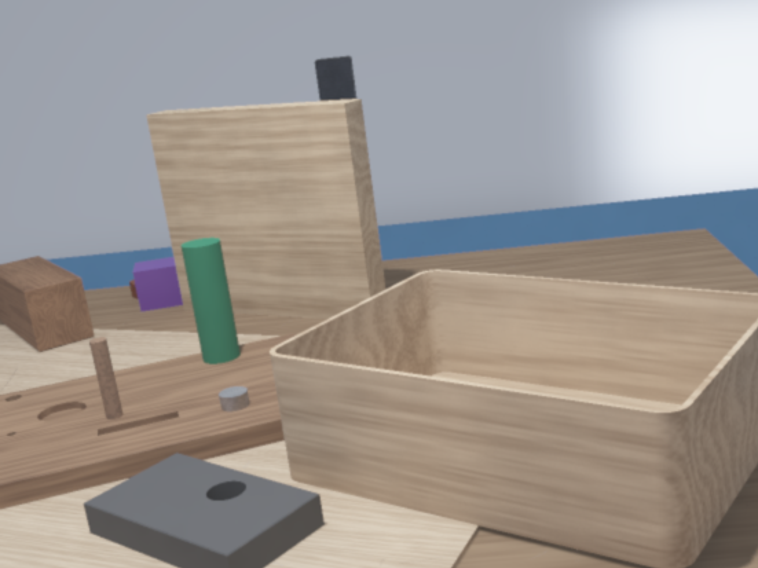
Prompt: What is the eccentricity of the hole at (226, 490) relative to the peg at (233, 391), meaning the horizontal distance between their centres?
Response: 9.8 cm

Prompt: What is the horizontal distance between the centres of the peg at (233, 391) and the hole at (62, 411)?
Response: 9.8 cm

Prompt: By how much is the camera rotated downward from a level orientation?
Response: 16 degrees

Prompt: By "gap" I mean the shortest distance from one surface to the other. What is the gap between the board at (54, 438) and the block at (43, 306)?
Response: 10.6 cm

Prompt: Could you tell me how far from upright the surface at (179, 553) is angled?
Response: 0 degrees

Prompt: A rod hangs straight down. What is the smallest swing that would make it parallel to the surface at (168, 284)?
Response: 0 degrees

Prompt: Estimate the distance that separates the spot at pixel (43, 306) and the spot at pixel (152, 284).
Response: 9.4 cm

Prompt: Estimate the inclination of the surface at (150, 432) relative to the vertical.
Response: 87 degrees

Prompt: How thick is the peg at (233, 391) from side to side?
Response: 1.4 cm

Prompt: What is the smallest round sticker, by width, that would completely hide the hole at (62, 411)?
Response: 2.5 cm

